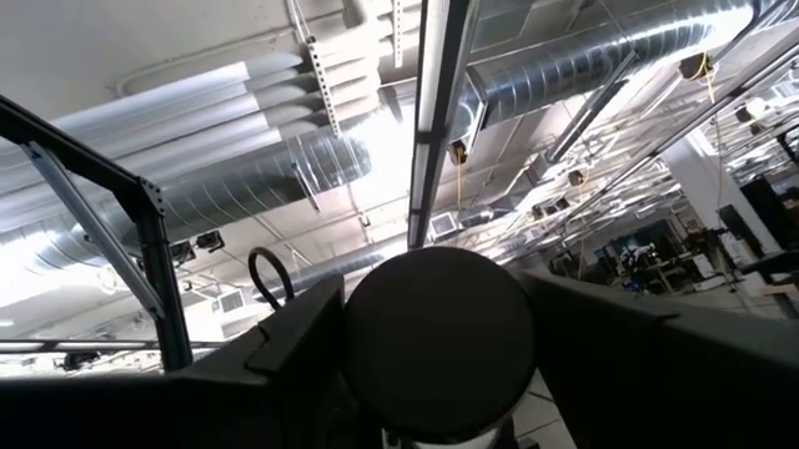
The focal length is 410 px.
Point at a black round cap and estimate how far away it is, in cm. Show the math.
Position in the image: (440, 367)
Edge pixels: (348, 344), (532, 344)
Apparent size = 532 - 348 = 184 px
Physical size ~ 4.1 cm
Distance = focal length * physical size / apparent size = 410 * 4.1 / 184 = 9.1 cm
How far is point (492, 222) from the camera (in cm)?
609.2
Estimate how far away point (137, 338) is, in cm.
484.8
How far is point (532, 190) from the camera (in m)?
5.763
